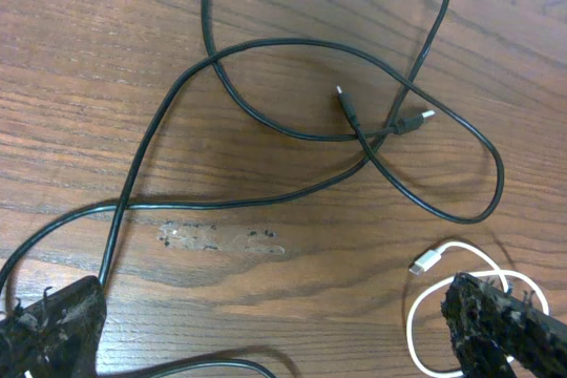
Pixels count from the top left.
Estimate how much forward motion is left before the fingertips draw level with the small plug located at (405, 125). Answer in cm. About 18.2 centimeters
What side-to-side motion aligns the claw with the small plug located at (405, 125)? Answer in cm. 10.2 centimeters to the right
